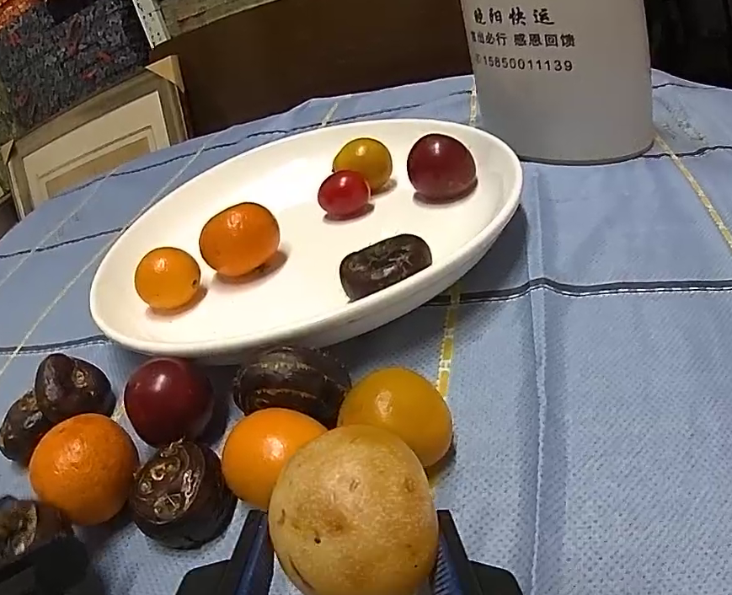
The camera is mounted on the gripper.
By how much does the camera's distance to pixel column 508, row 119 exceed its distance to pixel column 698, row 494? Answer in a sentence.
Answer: Pixel column 508, row 119 sits deeper in the scene than pixel column 698, row 494, by 22.0 centimetres.
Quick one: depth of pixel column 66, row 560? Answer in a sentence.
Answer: The distance from the camera to pixel column 66, row 560 is 12.8 centimetres.
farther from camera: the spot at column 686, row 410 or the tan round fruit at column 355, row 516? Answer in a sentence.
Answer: In this photo, of the spot at column 686, row 410 and the tan round fruit at column 355, row 516, the more distant one is the spot at column 686, row 410.
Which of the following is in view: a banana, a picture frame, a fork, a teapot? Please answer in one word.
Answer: Frame
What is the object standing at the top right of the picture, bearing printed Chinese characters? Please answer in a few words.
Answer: A light grey cylindrical container
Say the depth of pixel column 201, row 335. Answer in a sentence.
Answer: Pixel column 201, row 335 lies at roughly 25.5 centimetres from the camera.
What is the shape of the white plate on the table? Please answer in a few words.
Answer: Oval with a raised rim
